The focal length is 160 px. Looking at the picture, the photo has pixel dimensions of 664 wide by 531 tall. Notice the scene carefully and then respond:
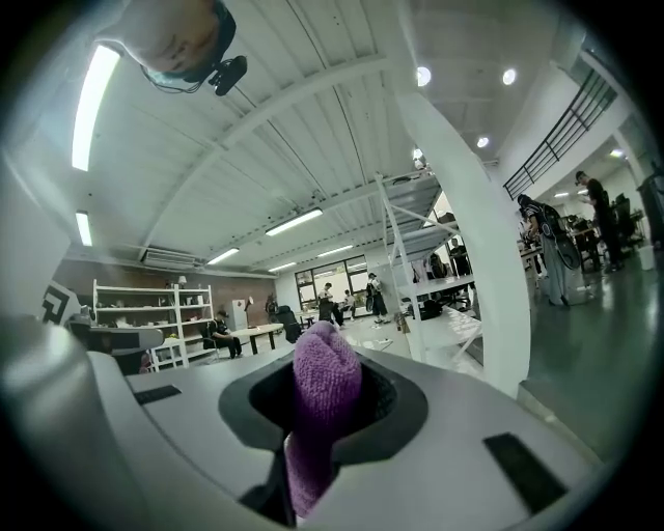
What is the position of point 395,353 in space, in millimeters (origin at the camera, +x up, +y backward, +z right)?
(-1324, -2166, 1014)

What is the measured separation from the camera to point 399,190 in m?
1.181

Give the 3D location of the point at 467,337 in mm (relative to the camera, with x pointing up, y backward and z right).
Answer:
(-490, -844, 966)

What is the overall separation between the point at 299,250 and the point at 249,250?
1542 mm

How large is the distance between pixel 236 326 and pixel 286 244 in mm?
2997

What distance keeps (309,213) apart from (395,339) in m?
2.788

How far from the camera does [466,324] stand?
1060 millimetres

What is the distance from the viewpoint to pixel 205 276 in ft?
13.853

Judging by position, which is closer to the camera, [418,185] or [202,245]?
[418,185]

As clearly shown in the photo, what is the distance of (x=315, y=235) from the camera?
4.411 m

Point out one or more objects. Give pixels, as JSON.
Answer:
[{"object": "cloth", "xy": [325, 406]}]

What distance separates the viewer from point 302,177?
2119 mm

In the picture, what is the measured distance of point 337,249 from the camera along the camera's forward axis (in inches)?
196.56

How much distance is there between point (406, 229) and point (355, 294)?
354.0cm

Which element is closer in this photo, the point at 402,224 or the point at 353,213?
the point at 402,224

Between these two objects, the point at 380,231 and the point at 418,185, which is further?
the point at 380,231

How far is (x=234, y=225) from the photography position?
2868mm

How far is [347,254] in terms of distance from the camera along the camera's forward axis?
5.473 meters
